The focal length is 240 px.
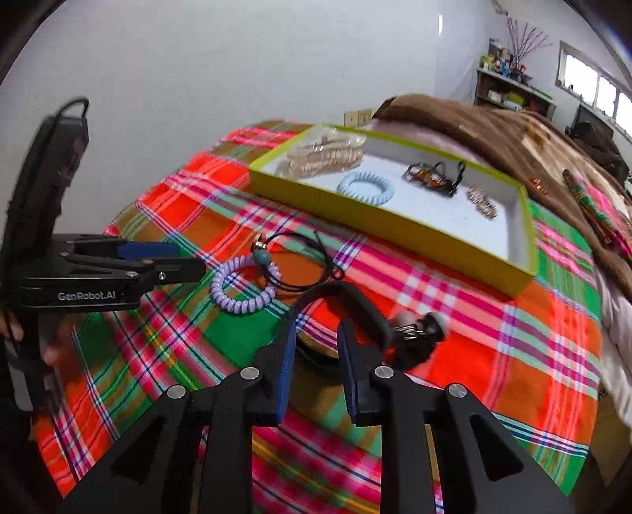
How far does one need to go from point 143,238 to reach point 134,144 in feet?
2.395

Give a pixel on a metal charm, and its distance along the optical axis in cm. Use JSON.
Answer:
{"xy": [416, 335], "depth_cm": 13.0}

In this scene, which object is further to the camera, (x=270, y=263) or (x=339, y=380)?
(x=270, y=263)

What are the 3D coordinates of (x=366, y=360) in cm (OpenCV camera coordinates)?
(2.0, 3.5, 8.5)

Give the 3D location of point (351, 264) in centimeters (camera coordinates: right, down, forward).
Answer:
(2.8, -0.1, 18.0)

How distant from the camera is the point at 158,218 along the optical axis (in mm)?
237

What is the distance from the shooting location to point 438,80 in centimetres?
112.6

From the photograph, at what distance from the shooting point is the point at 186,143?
0.742 metres

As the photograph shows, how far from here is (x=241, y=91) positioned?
2.367 feet

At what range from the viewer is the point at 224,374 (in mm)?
134

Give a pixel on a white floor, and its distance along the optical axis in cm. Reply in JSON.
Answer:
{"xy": [424, 205], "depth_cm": 21.9}

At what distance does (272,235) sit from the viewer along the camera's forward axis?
20.5 centimetres

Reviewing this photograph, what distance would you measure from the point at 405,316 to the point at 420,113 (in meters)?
0.445

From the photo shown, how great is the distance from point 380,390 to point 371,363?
0.045 ft

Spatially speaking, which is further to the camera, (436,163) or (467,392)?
(436,163)

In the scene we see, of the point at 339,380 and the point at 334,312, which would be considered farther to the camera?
the point at 334,312

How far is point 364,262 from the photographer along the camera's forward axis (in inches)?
7.09

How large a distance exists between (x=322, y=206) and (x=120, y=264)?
0.162 m

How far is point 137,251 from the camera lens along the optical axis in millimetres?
166

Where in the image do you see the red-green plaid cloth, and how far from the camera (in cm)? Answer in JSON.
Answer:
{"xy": [494, 356], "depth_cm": 12.2}
